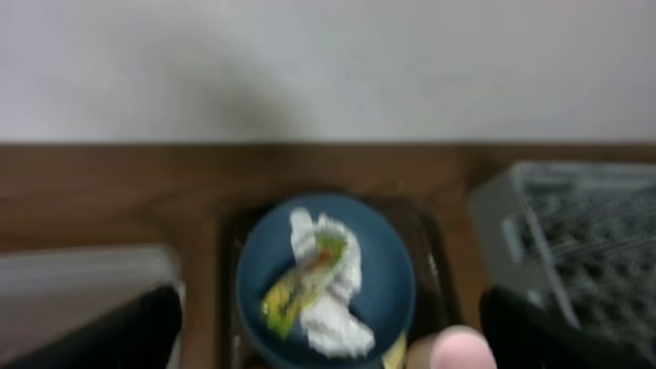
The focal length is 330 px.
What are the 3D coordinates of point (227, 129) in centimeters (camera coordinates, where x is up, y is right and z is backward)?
(7.4, -13.8, -44.5)

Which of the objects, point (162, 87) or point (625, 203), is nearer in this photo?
point (162, 87)

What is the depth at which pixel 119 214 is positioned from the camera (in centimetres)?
39.9

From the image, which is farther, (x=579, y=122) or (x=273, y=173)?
(x=579, y=122)

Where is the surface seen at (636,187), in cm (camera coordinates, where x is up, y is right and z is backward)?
(-0.3, 53.6, -57.7)

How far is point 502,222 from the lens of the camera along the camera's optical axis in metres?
0.457

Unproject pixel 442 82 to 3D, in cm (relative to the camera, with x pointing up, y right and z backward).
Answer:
(13.4, 14.6, -43.4)

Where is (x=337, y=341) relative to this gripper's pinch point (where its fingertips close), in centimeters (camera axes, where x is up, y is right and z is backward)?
(-13.4, 0.9, -26.1)

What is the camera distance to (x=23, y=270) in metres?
0.285

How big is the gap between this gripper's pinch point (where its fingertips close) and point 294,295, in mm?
282

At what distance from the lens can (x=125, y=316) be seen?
74 mm

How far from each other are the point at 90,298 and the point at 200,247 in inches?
4.61

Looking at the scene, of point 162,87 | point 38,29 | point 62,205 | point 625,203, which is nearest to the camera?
point 38,29

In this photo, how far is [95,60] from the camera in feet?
1.040

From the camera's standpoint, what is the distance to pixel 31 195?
38.6cm

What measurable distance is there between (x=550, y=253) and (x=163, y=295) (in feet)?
1.880

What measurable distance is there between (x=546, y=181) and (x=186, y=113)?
546mm

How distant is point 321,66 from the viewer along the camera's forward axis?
0.373m

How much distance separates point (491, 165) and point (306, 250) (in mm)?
375

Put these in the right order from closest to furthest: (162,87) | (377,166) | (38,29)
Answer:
(38,29)
(162,87)
(377,166)

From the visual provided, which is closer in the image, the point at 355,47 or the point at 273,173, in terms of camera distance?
the point at 355,47

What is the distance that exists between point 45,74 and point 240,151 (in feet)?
0.734

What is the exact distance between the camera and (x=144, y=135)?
428mm

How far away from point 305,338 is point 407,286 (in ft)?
0.432

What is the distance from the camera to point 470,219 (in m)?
0.516

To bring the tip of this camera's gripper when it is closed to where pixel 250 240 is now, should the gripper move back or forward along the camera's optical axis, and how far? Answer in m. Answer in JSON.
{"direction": "forward", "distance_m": 0.278}

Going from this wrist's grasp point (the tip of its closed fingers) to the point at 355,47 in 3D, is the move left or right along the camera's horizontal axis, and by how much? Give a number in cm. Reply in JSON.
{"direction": "right", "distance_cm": 2.8}
